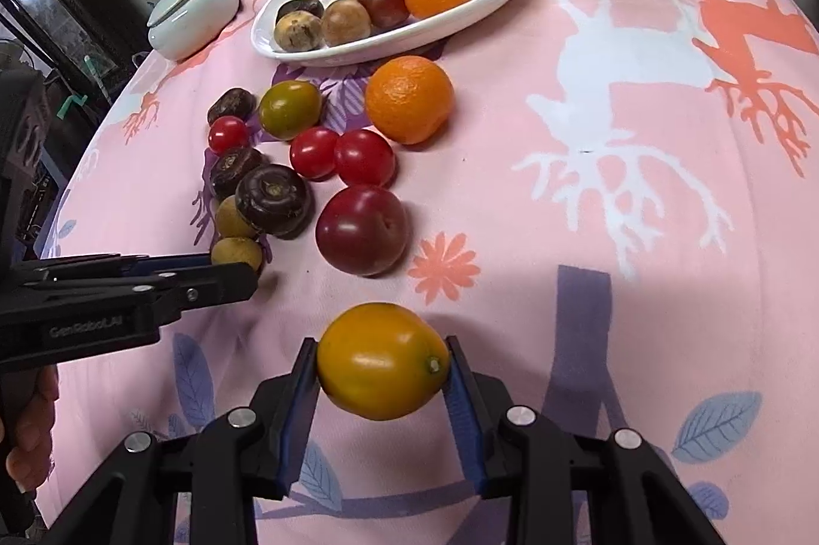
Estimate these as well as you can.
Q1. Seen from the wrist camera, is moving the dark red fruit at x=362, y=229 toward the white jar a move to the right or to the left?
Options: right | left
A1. left

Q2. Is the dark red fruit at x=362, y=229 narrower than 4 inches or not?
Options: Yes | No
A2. Yes

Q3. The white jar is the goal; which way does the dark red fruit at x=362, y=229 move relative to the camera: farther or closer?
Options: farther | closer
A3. farther

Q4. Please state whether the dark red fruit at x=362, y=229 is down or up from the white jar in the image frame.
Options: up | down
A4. down

